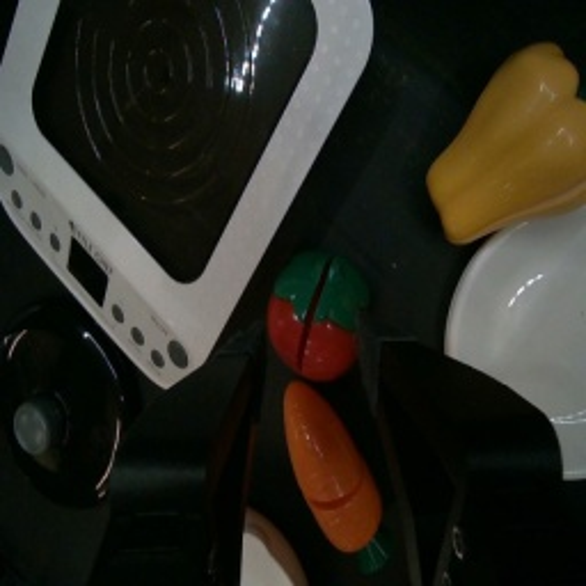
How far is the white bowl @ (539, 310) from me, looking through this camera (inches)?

I'd estimate 7.0 in.

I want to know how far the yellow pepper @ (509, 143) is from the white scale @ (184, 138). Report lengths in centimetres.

approx 14.5 cm

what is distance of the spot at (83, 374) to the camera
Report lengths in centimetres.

It's about 23.0 cm away.

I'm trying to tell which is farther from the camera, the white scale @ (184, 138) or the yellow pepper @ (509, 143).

The white scale is deeper.

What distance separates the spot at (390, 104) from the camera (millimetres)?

The spot at (390, 104) sits about 186 mm away.

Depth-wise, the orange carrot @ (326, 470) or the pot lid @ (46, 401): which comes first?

I'd say the orange carrot.

